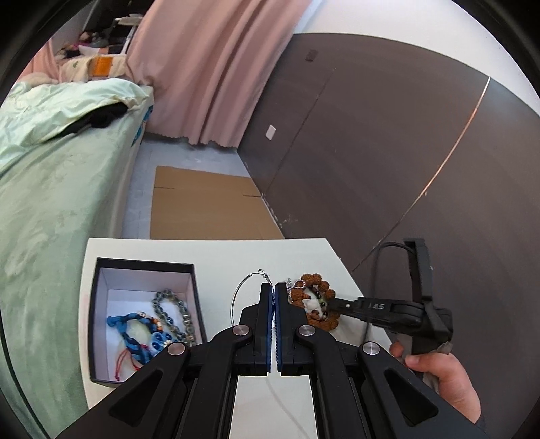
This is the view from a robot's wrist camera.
From where this photo was taken, how far away is the spot at (223, 231)? -> 95.4 cm
What's the camera depth reading for the spot at (353, 222)? -> 75.7 cm
What is the depth value of the spot at (318, 129)? -> 90.1 cm
From this vantage point, how far off is the spot at (311, 206)? -> 95.1 cm
Of the two, the spot at (394, 214) and the spot at (305, 178), which is closest to the camera? -> the spot at (394, 214)
Camera-to-spot at (334, 70) range? -> 77.7 cm
What is the true 3D distance from the spot at (311, 206) to the spot at (353, 222)? -> 24.6 cm
